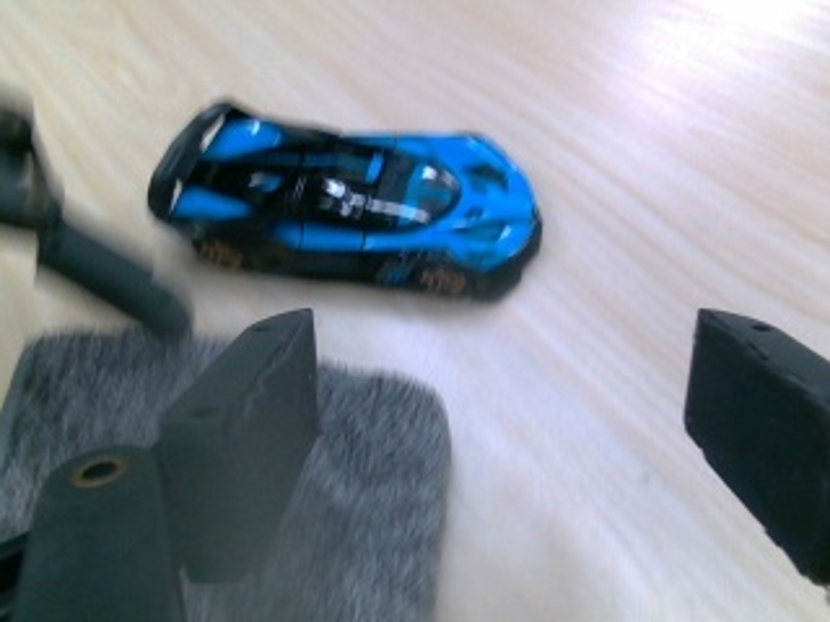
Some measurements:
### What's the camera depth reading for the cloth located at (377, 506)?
16.0 centimetres

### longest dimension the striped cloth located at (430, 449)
no striped cloth in this image

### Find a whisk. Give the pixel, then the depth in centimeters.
can't see any whisk

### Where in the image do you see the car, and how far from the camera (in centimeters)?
(351, 206), 21.2 centimetres

